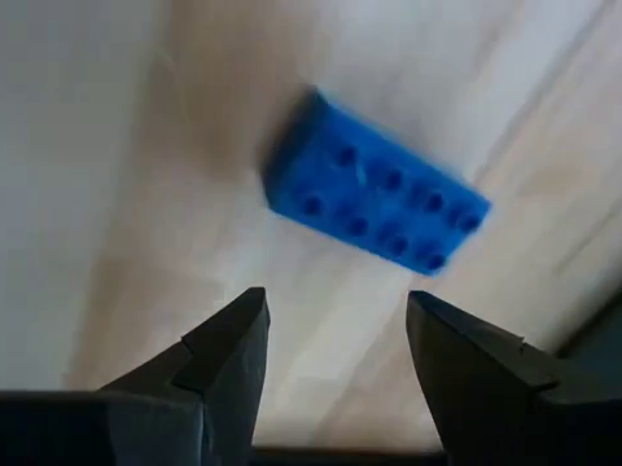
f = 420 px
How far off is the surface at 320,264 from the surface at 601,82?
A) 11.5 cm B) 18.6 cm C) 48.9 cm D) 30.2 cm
A) 11.5 cm
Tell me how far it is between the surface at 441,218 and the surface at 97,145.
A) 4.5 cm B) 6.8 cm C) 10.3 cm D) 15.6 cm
C) 10.3 cm
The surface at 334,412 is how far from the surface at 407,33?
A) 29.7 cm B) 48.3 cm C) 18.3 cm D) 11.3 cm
C) 18.3 cm
